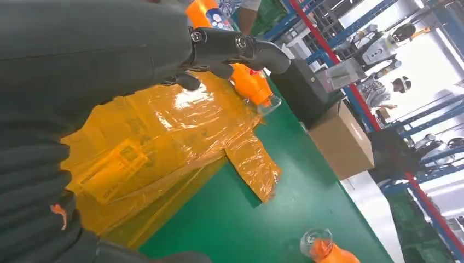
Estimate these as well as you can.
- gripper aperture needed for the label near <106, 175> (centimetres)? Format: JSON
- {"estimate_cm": 3.6}
